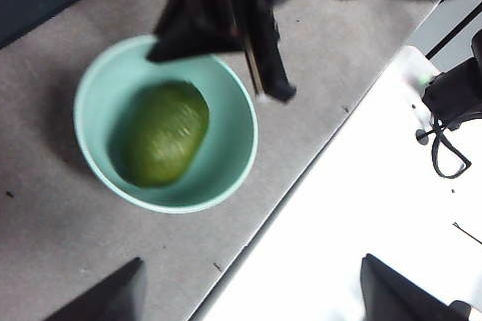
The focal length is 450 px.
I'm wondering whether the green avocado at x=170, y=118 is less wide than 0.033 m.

no

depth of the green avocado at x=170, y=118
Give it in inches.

12.7 in

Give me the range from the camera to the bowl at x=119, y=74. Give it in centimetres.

31.9 cm

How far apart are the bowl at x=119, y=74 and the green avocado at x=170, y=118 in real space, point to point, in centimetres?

4.6 cm

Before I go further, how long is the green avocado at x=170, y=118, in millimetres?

77 mm

